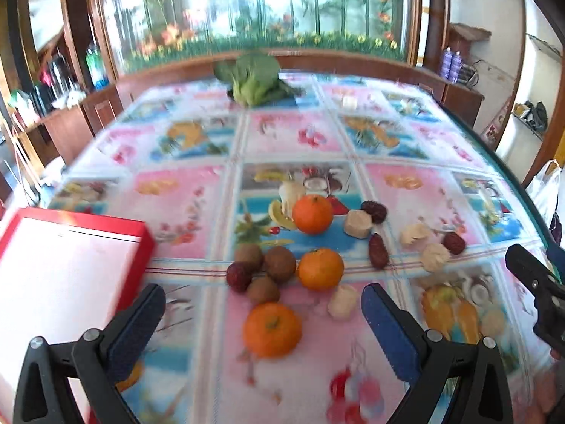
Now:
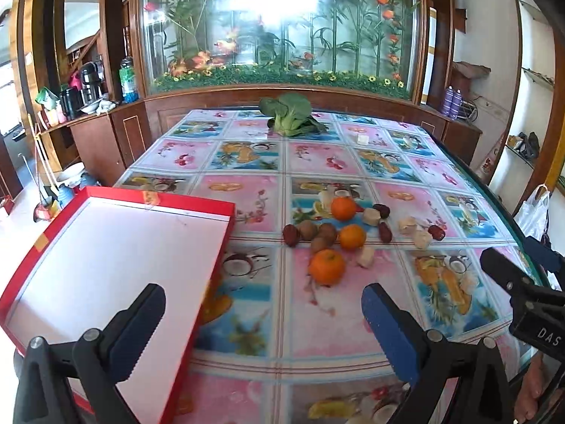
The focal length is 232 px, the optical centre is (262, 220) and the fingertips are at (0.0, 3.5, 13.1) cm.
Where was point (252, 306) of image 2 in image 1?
[166, 379]
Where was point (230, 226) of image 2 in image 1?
[143, 255]
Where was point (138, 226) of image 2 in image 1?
[55, 255]
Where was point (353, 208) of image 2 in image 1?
[328, 211]
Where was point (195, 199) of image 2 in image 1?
[104, 217]
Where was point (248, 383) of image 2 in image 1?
out of view
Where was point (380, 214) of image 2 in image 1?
[371, 218]
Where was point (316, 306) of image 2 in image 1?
[254, 387]
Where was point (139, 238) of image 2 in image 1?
[56, 273]
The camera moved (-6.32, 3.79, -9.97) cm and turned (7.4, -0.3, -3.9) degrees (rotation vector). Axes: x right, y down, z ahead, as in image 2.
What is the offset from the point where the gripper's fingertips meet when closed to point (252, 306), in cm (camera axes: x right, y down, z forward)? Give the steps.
In image 1: (166, 379)
Lens distortion: too large to triangulate
Depth by eye ≈ 20.5 cm
Right of the camera ≈ -1.0 cm
Down from the camera ≈ 8.0 cm
From the fingertips = (right, down, depth) - fingertips = (-1.0, 8.0, 20.5) - (0.0, 3.5, 13.1) = (-1.0, 4.5, 7.4) cm
Between the fingers? no
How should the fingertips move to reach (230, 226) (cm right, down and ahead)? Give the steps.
In image 1: (143, 255)
Lens distortion: too large to triangulate
Depth by eye ≈ 26.4 cm
Right of the camera = (x - centre x) × depth / focal length = (230 - 262) × 26.4 / 232 = -3.6 cm
Down from the camera = (y - centre y) × depth / focal length = (226 - 220) × 26.4 / 232 = 0.7 cm
From the fingertips = (right, down, depth) - fingertips = (-3.6, 0.7, 26.4) - (0.0, 3.5, 13.1) = (-3.6, -2.8, 13.3) cm
Between the fingers? no
